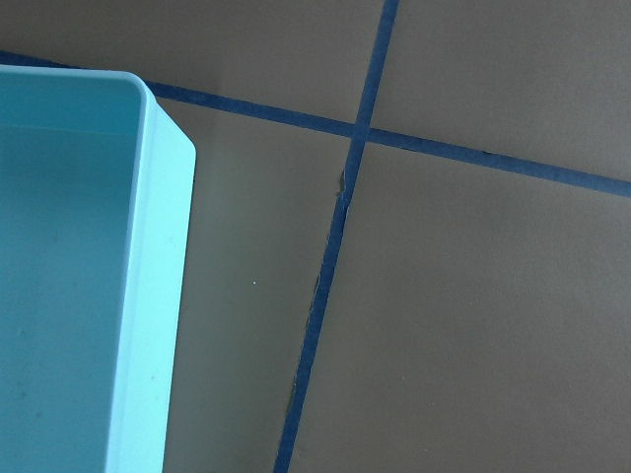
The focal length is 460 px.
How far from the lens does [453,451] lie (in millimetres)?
314

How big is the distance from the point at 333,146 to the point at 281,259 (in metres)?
0.089

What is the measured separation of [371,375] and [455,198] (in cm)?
13.8

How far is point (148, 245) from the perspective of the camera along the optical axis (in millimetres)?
249

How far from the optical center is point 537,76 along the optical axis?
318 millimetres

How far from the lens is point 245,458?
0.323m

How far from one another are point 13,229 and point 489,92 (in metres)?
0.359

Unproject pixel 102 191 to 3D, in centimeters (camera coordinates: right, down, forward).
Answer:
(-15.7, -3.2, 33.3)

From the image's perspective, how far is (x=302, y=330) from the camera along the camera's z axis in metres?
0.324

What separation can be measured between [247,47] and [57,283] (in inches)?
8.71

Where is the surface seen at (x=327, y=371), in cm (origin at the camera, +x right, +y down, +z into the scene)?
(0.8, 9.6, 32.2)

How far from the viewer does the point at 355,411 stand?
319 millimetres

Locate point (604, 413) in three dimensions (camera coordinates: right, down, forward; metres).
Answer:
(0.196, 0.121, 0.309)

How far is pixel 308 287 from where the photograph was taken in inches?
12.76

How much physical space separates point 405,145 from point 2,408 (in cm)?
35.1

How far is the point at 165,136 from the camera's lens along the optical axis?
0.259 m

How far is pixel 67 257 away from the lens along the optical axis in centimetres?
33.3

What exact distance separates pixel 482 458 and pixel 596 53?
0.292 metres
